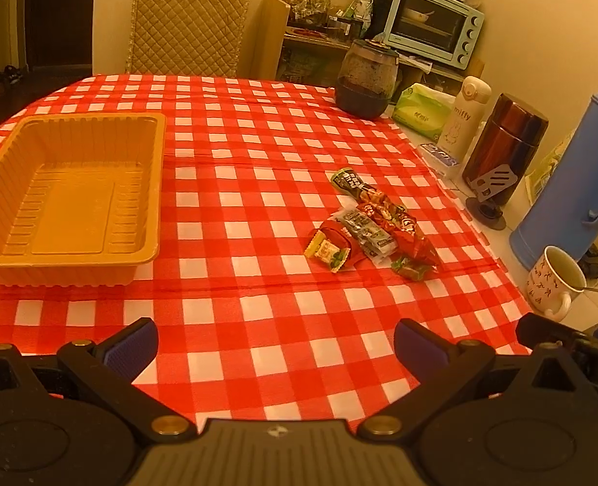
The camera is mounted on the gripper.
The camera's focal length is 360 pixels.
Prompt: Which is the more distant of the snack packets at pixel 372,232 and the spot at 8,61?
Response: the spot at 8,61

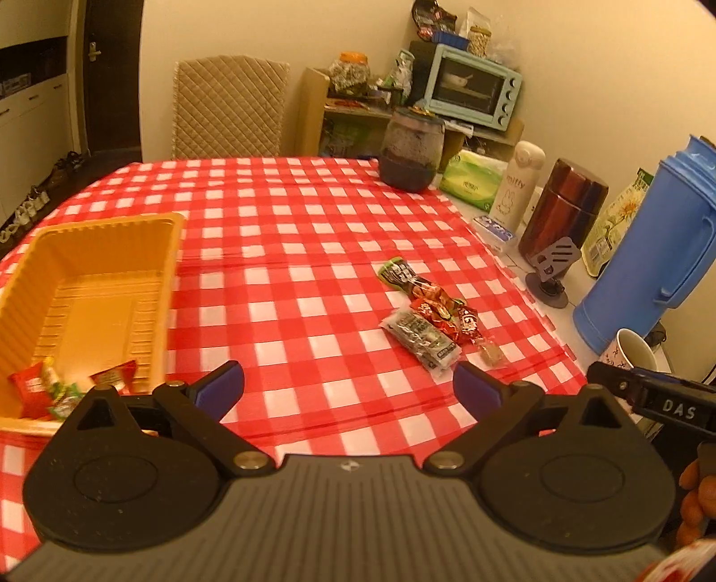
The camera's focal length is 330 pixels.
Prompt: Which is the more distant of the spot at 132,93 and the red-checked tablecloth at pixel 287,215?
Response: the spot at 132,93

